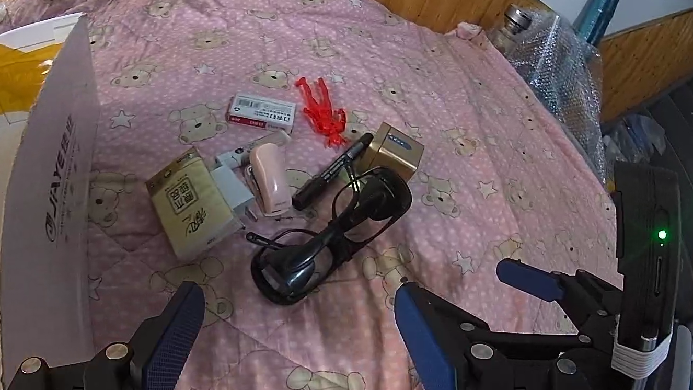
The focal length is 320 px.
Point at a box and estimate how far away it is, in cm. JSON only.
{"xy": [247, 110], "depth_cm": 32.5}
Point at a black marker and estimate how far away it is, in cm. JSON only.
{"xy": [312, 190], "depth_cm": 29.3}
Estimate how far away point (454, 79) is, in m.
0.513
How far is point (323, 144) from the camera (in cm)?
33.9
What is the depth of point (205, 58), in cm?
38.8
